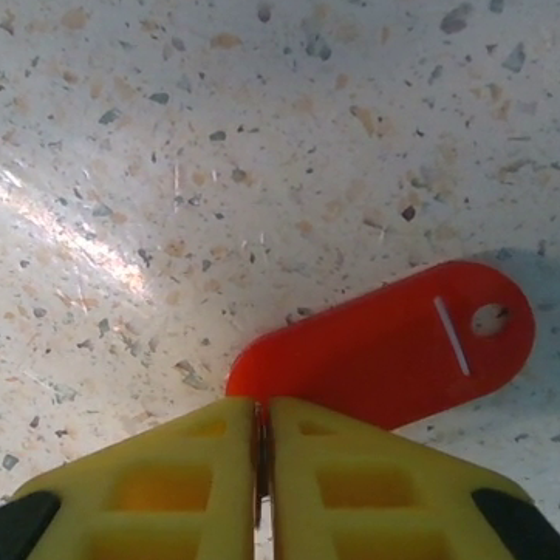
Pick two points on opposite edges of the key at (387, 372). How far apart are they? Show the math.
True size ≈ 2.1 cm
Endpoints: (358, 298), (408, 423)
Size in pixels = √((408 - 358)² + (423 - 298)²) = 135 px
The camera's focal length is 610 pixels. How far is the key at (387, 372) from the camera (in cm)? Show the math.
Distance from the camera = focal length · true size / size in pixels = 610 · 2.1 / 135 = 9.5 cm
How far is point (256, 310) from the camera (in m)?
0.095
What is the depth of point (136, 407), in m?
0.102
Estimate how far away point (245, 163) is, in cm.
8.9
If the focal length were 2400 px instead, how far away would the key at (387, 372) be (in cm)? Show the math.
Distance from the camera = focal length · true size / size in pixels = 2400 · 2.1 / 135 = 37.3 cm
